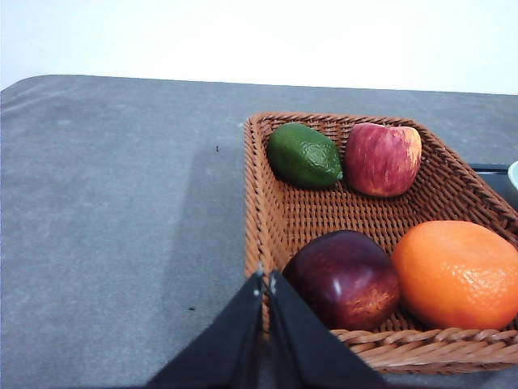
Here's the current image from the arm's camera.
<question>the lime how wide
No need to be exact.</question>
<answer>Roughly 57 mm.</answer>
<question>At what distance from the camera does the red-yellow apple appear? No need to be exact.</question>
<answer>Roughly 330 mm.</answer>
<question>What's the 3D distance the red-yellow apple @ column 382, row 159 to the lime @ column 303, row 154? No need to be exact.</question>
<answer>Roughly 71 mm.</answer>
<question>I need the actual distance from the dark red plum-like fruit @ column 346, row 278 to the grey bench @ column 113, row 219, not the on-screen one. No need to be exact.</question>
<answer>Roughly 228 mm.</answer>
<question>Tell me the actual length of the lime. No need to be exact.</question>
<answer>Roughly 84 mm.</answer>
